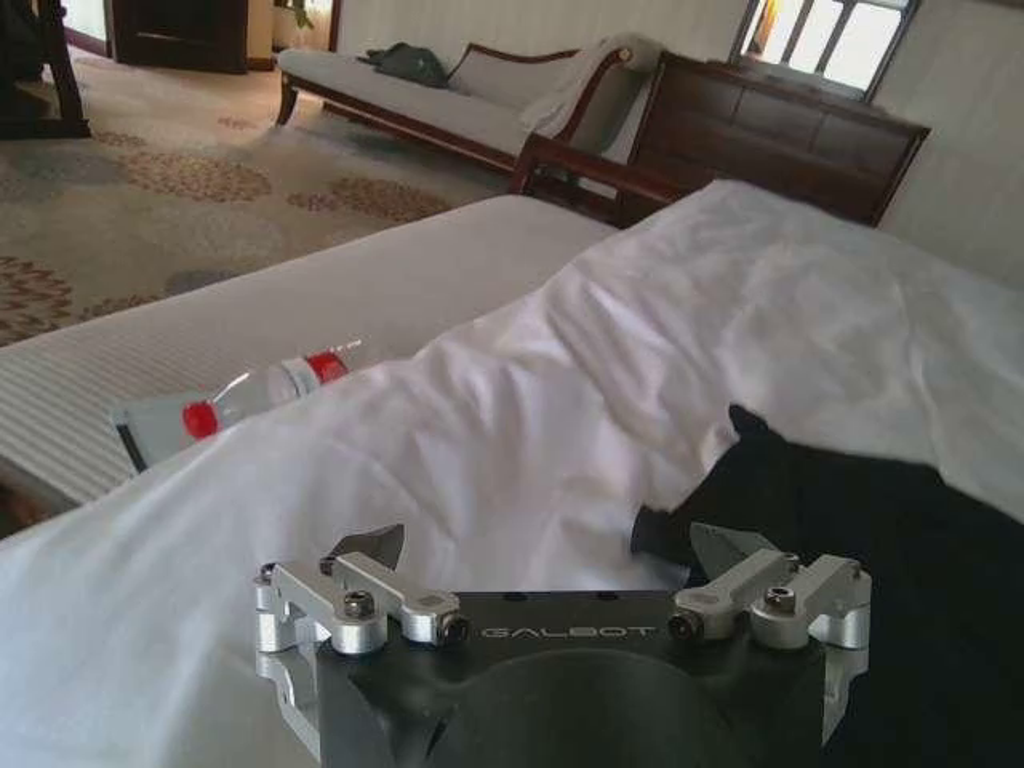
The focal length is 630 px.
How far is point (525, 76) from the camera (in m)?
3.33
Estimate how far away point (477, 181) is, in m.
3.38
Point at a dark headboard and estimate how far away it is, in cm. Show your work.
Pixel: (720, 120)
Edges: (646, 109), (898, 184)
Span in pixels = √((898 - 646)² + (184 - 109)²) = 263 px
Actual span ≈ 110.2 cm
Distance from the camera = focal length × actual span / span in pixels = 630 × 110.2 / 263 = 264.0 cm
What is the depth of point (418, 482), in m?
0.34
